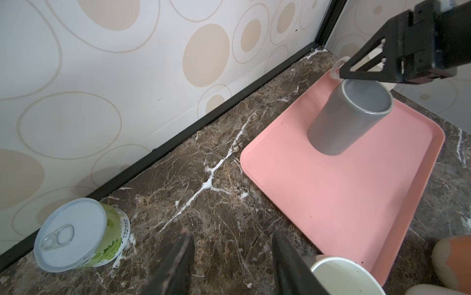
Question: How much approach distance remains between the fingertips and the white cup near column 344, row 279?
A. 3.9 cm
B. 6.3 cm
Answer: A

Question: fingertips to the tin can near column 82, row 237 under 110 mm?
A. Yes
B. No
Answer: B

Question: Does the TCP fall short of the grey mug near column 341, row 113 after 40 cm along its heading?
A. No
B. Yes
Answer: A

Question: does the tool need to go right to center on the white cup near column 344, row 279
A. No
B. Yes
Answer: B

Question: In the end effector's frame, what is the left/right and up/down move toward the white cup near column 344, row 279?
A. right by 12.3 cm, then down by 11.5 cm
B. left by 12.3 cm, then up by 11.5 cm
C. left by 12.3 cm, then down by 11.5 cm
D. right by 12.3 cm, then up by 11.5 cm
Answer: A

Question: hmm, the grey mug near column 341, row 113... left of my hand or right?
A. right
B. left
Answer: A

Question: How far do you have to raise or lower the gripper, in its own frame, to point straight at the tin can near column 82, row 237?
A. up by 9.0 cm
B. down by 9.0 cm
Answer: B

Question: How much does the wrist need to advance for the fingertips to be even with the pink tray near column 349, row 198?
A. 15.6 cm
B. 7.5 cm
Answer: A

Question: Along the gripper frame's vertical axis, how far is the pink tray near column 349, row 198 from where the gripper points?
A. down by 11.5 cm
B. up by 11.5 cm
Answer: A

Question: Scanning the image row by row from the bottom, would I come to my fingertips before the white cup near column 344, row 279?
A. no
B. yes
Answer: A

